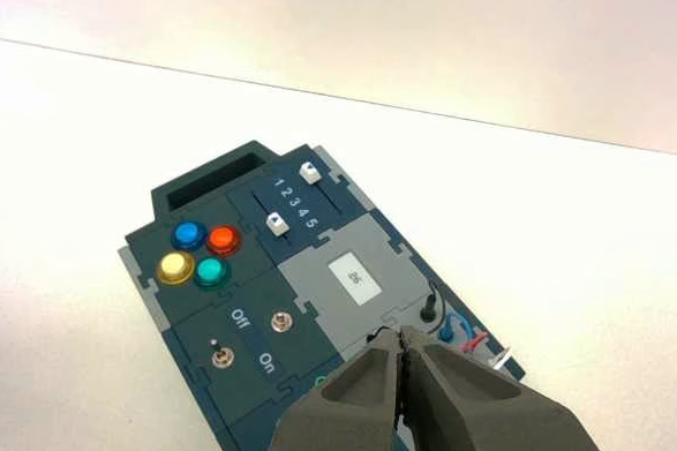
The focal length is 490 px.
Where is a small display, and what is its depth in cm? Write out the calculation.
Pixel: (353, 278)
Edges: (338, 257), (371, 299)
Size in the image = √((371 - 338)² + (299 - 257)²) = 53 px
Physical size ≈ 4.9 cm
Depth = focal length · physical size / size in the image = 490 · 4.9 / 53 = 45.3 cm
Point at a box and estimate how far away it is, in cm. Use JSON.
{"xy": [328, 317], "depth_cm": 40.8}
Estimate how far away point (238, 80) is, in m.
0.689
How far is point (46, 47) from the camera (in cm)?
73.1
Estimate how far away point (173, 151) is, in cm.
61.9
